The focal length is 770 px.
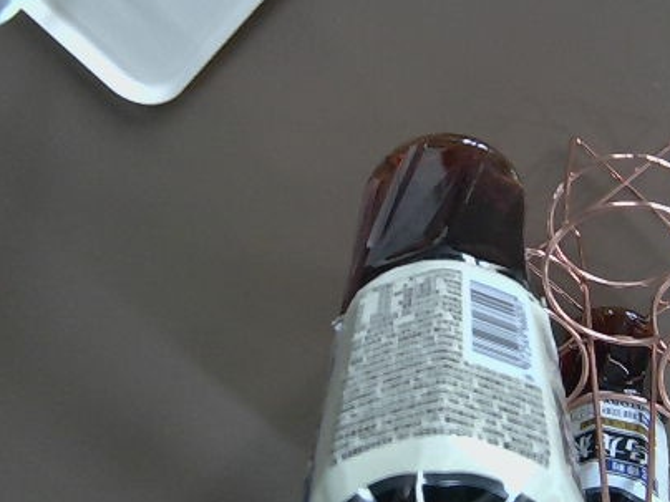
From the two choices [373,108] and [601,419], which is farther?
[373,108]

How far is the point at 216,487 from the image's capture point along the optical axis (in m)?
0.726

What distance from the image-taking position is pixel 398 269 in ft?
0.713

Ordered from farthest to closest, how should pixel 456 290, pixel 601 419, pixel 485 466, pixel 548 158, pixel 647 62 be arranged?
1. pixel 548 158
2. pixel 647 62
3. pixel 601 419
4. pixel 456 290
5. pixel 485 466

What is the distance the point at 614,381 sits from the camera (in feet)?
1.442

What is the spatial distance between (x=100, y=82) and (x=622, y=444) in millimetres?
400

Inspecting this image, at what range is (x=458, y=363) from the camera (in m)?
0.177

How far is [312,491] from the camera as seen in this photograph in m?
0.169

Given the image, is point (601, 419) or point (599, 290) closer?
point (601, 419)

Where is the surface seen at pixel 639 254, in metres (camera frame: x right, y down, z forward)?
(0.209, 0.002, 0.517)

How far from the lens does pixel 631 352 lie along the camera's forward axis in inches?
17.65

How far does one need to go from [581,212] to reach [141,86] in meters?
0.306

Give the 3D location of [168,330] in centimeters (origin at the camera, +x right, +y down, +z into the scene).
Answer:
(-13.5, 6.5, 63.4)

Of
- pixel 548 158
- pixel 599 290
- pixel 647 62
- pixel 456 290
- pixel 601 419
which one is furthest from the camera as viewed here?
pixel 599 290

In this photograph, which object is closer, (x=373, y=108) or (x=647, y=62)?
(x=647, y=62)

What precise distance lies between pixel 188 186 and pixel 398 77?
0.175 m

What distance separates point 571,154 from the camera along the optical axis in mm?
482

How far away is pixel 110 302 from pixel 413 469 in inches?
20.21

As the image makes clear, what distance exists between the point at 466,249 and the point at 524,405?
5.8cm

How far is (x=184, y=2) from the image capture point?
0.484m

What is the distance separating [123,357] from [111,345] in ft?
0.046

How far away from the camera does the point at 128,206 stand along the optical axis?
1.888ft

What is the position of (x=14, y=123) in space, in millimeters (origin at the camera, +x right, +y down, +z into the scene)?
(-228, -91, 555)
